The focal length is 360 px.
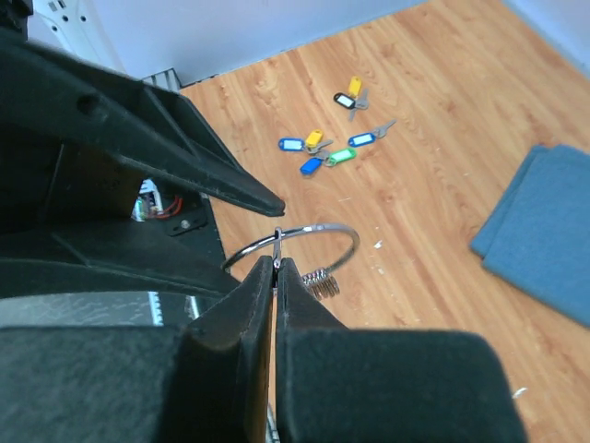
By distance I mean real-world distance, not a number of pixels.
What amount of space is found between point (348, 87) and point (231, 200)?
626mm

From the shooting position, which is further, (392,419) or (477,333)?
(477,333)

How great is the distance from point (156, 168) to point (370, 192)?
49.3 cm

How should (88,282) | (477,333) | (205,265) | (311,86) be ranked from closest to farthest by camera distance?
(88,282)
(205,265)
(477,333)
(311,86)

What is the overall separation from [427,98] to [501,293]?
0.37 meters

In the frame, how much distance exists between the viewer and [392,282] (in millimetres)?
518

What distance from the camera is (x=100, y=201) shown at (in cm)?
17.1

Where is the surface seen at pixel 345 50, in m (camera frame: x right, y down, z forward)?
(0.111, -0.354, 0.749)

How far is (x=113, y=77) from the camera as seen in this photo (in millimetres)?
140

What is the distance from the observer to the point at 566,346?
452mm

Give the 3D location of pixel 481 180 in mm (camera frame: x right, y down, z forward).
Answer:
(305, -62, 573)

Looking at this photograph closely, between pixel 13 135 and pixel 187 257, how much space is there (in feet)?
0.27

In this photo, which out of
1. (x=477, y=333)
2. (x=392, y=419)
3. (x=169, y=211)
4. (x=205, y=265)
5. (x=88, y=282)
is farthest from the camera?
(x=169, y=211)

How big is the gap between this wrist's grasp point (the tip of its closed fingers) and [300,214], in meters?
0.44

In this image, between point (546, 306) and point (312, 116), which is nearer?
point (546, 306)

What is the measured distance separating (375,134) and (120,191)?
0.54 metres

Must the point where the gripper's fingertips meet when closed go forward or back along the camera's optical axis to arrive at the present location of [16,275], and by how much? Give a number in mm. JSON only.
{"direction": "back", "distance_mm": 21}

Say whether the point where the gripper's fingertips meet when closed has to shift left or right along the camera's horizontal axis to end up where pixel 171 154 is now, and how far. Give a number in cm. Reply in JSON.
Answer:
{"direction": "left", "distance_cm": 3.7}

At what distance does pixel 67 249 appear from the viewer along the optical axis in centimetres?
13.8

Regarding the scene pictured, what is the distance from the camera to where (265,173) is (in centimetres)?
63.3

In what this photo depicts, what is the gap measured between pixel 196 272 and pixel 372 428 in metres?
0.14

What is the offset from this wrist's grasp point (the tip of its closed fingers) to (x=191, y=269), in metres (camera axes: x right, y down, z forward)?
(-0.039, 0.003, 0.013)

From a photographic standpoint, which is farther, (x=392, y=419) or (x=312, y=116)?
(x=312, y=116)

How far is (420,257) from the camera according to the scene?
0.53m

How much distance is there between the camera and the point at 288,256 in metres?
0.56

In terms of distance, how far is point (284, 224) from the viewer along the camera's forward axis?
22.96 inches

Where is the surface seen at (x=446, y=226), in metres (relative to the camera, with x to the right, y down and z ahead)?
(0.236, 0.011, 0.546)
